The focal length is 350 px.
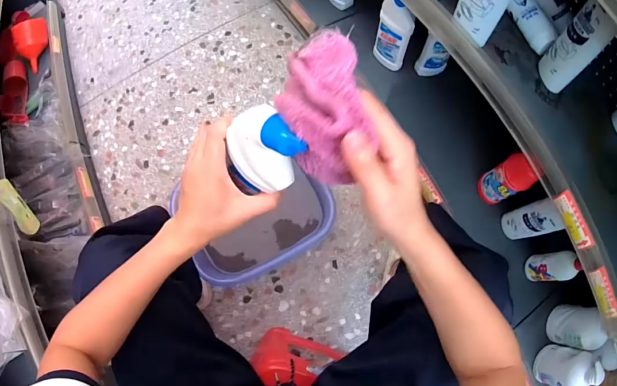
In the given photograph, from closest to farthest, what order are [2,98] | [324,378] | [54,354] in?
[54,354] → [324,378] → [2,98]

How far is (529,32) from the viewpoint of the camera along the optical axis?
0.463m

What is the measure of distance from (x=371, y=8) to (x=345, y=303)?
0.780 metres

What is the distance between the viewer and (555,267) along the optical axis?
59.4 centimetres

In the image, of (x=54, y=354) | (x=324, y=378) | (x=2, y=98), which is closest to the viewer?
(x=54, y=354)

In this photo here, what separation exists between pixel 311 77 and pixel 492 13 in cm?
36.3

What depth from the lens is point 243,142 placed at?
33.1cm

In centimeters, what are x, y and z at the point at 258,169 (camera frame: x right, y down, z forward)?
(-4.8, -2.3, 33.7)

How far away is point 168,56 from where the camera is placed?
39.80 inches

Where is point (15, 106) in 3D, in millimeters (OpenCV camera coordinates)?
(-961, -277, 844)

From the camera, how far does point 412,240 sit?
27.9 cm

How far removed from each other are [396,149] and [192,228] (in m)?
0.215

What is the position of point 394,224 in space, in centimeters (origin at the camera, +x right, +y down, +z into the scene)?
(6.6, 2.4, 26.4)

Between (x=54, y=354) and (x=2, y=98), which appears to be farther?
(x=2, y=98)

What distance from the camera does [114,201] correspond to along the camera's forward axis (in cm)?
90.5

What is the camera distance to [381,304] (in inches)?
20.01

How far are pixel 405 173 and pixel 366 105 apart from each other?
58mm

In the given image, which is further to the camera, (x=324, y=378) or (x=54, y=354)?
(x=324, y=378)

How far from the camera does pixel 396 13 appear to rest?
65.5 centimetres

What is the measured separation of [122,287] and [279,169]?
203mm

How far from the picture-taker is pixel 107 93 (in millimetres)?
984

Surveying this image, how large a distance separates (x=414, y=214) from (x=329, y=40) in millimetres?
145
